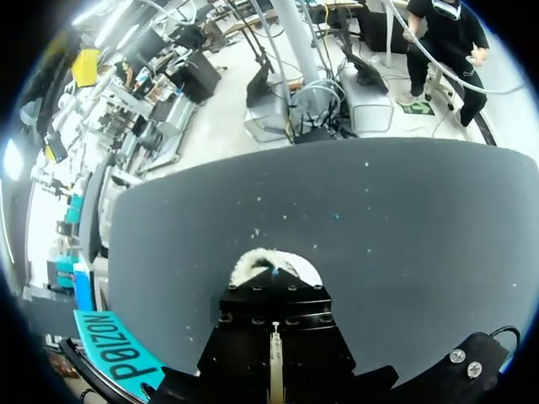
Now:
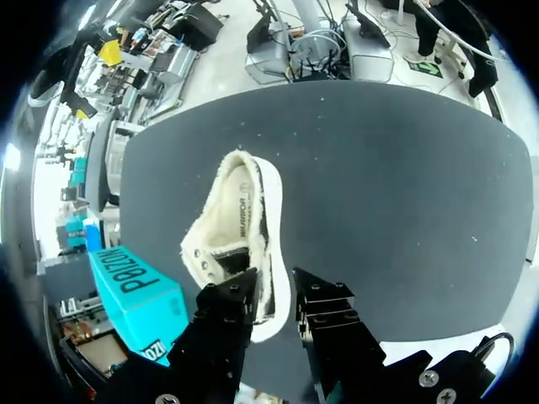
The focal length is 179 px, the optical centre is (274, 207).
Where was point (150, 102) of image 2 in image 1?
[148, 153]
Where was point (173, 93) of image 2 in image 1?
[171, 146]
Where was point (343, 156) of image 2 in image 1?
[401, 243]
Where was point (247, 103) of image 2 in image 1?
[265, 169]
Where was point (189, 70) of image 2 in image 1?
[187, 123]
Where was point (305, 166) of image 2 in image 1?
[356, 262]
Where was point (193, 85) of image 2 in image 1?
[190, 140]
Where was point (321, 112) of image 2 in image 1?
[369, 184]
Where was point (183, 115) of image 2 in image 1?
[179, 178]
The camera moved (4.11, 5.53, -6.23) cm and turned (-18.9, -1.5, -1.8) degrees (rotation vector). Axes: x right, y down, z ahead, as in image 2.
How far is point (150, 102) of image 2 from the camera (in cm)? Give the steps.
Same point in image 1: (148, 153)
Lens distortion: too large to triangulate
Depth ≈ 156.2 cm
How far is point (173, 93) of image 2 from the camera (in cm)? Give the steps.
Same point in image 1: (171, 146)
Lens distortion: too large to triangulate
Depth ≈ 134.3 cm
